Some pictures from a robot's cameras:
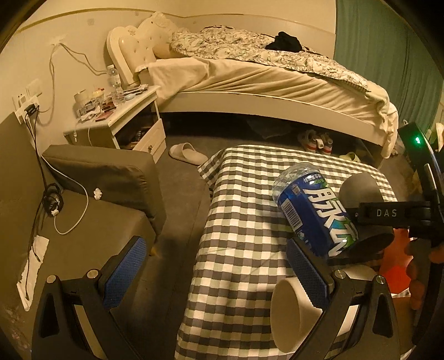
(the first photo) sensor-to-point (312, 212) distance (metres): 0.145
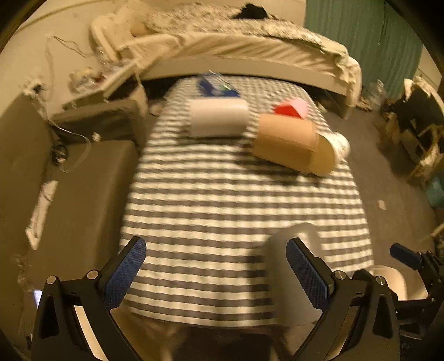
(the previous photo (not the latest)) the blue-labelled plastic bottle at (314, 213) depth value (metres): 0.144
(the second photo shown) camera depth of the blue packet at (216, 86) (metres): 0.292
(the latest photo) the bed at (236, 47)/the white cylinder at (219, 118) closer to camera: white cylinder
